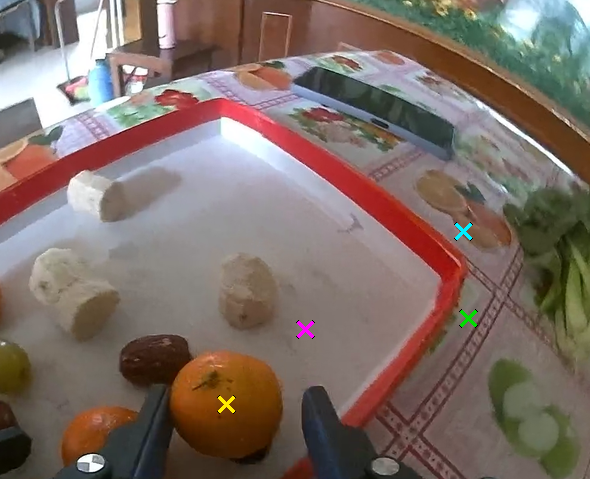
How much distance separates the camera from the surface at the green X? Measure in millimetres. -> Maybe 191 mm.
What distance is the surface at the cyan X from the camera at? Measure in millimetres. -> 245 mm or so.
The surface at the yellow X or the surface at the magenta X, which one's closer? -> The closer one is the surface at the yellow X.
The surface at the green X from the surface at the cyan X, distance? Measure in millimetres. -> I get 77 mm.
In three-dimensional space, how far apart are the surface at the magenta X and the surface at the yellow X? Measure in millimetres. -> roughly 77 mm
